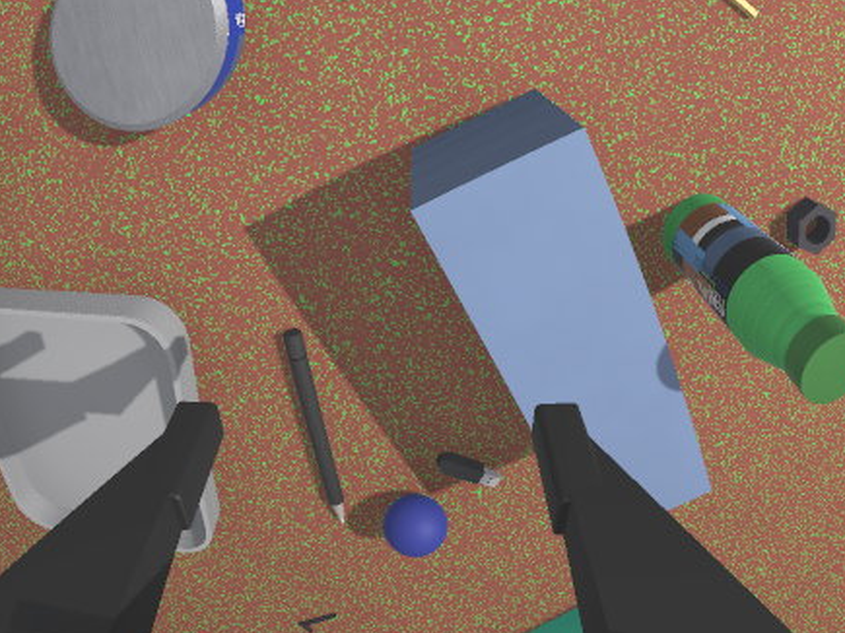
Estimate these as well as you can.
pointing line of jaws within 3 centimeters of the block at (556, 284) No.
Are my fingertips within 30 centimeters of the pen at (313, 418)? Yes.
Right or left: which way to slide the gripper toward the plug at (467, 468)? Right.
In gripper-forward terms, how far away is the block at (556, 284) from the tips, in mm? ~81 millimeters.
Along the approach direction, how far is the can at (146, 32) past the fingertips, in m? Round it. ~0.13 meters.
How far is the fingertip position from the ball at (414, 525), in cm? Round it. ~23 centimeters.
